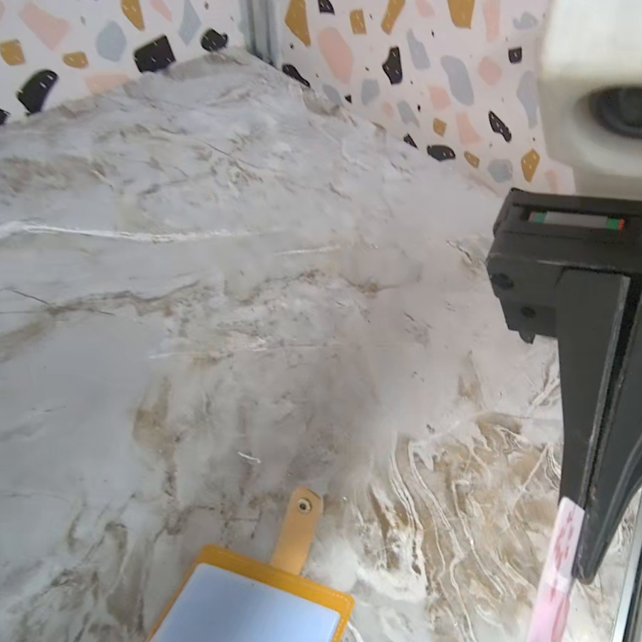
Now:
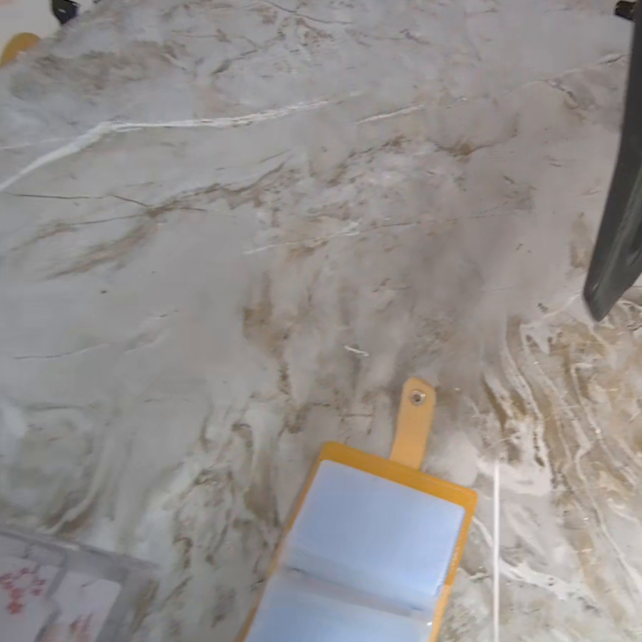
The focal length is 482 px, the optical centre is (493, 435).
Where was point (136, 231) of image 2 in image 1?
[31, 327]
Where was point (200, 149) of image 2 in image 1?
[115, 258]
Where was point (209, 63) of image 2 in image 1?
[137, 185]
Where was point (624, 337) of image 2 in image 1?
[500, 459]
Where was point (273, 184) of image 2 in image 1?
[186, 297]
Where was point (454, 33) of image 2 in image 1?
[373, 193]
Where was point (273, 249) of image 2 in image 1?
[177, 356]
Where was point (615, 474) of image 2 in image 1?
[485, 582]
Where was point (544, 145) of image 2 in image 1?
[442, 292]
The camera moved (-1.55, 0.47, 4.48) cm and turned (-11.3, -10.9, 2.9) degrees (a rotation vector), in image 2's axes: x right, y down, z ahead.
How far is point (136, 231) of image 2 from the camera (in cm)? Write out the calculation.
Match in image 1: (31, 327)
Lens distortion: small, but non-square pixels can throw off triangulation
Depth ≈ 36.0 cm
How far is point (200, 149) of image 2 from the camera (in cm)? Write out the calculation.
Match in image 1: (115, 258)
Lens distortion: small, but non-square pixels can throw off triangulation
Depth ≈ 39.6 cm
